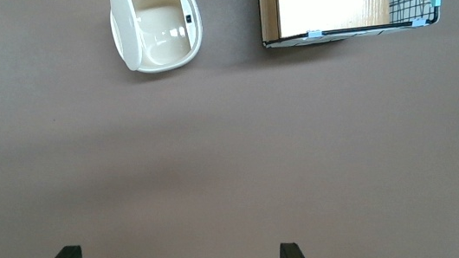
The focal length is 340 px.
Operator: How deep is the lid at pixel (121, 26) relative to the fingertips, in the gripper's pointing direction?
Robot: About 34.3 cm.
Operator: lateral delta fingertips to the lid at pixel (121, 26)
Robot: 11.2 cm left, roughly.
